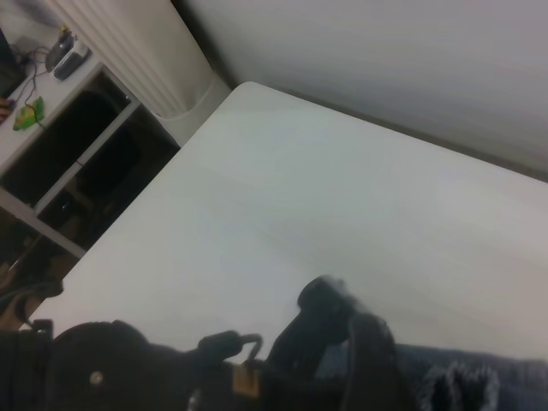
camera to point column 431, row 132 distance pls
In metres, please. 0.718 m
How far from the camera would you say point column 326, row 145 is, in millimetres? 721 mm
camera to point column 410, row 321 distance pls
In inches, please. 20.6 in
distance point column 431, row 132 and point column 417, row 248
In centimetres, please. 22.2 cm
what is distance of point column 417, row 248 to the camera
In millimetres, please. 566 mm
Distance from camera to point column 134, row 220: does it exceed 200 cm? nope
